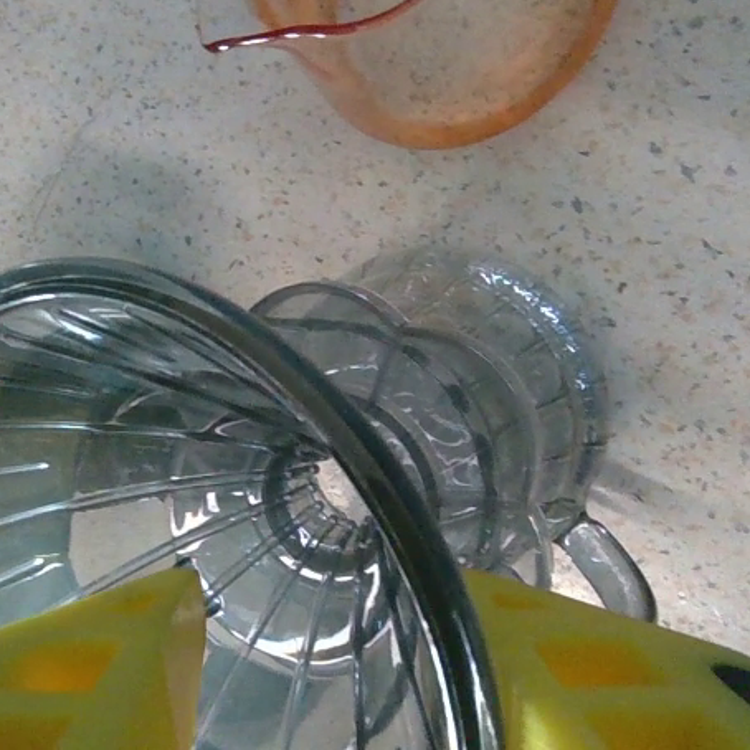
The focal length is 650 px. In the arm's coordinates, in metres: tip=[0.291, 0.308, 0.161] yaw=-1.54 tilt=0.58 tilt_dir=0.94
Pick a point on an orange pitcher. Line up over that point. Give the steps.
Orange pitcher: at (440, 56)
Going straight down, the gripper lands at: (514, 412)
Offset right in the image: about -0.026 m
Offset up in the image: about 0.121 m
Image right, in the arm's axes = (cos(yaw), sin(yaw)) = (cos(-1.54), sin(-1.54)) = (0.031, -1.000)
Image up, in the arm's axes = (-sin(yaw), cos(yaw)) = (1.000, 0.031)
Move = offset right * image right + offset up * image up = -0.026 * (0.031, -1.000) + 0.121 * (1.000, 0.031) = (0.120, 0.030) m
Target = tip + move = (0.291, 0.308) + (0.120, 0.030) = (0.411, 0.338) m
Distance to move = sqrt(0.120^2 + 0.030^2) = 0.124 m
Lined up to begin with (within 0.02 m)? 0.124 >= 0.02, so no
